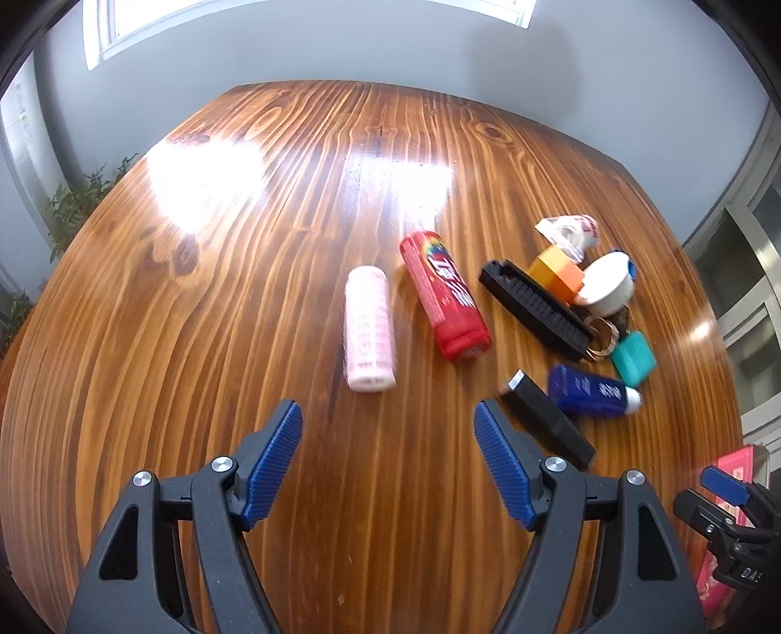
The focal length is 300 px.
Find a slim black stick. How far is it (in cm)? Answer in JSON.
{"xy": [546, 419], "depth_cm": 15.6}
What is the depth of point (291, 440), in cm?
10.5
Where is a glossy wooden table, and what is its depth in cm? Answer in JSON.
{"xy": [243, 292], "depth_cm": 19.6}
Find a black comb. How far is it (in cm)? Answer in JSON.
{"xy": [534, 304], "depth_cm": 19.9}
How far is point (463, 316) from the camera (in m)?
0.171
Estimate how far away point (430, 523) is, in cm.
13.8
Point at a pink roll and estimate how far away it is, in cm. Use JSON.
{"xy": [369, 336], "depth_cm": 16.3}
